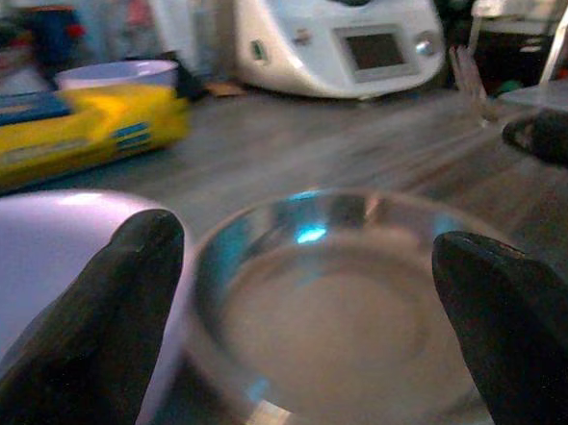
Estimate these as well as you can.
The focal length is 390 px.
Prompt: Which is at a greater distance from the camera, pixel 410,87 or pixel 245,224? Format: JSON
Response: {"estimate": "pixel 410,87"}

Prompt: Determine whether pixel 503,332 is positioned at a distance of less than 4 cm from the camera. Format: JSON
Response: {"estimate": false}

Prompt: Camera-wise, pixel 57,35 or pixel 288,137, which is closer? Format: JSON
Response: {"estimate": "pixel 288,137"}

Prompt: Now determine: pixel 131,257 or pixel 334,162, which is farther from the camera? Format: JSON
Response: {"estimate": "pixel 334,162"}

